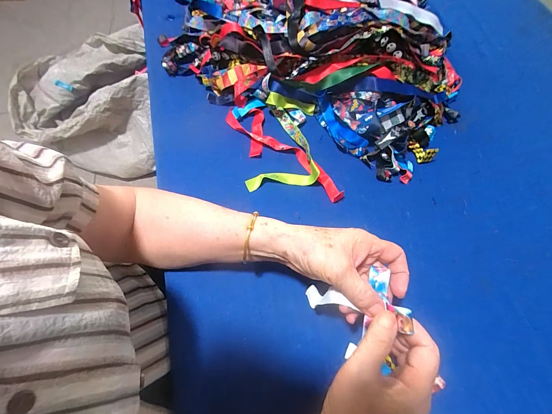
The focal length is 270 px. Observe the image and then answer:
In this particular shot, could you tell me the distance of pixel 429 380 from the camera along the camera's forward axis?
0.226 m

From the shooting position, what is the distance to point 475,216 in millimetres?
430

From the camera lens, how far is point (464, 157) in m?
0.483

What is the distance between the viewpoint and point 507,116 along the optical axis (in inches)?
21.42

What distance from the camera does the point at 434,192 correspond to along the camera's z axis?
44.3cm

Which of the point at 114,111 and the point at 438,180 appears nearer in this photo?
the point at 438,180

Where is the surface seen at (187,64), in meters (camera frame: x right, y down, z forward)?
(-0.169, -0.273, 0.511)

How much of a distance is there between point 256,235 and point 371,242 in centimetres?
12.6

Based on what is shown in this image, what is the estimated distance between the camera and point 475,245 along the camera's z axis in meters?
0.408

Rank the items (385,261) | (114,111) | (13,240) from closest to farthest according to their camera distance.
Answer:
(13,240) → (385,261) → (114,111)

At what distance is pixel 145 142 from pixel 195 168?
854 millimetres

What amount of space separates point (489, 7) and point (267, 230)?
0.828m

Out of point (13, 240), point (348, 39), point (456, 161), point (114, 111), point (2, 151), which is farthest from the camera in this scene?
point (114, 111)

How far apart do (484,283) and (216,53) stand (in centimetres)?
56.1

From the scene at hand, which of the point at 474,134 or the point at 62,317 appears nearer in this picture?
the point at 62,317

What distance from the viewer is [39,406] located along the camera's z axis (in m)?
0.163

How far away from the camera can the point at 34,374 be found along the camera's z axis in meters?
0.168

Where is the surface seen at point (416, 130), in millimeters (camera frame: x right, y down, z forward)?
(248, -134, 471)

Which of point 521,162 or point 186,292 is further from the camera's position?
point 521,162

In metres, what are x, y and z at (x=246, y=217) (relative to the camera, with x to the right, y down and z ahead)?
(-0.036, 0.013, 0.320)

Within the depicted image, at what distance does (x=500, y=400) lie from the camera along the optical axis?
0.326 metres

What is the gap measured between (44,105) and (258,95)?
120.5 cm

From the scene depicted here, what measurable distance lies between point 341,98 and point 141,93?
911mm
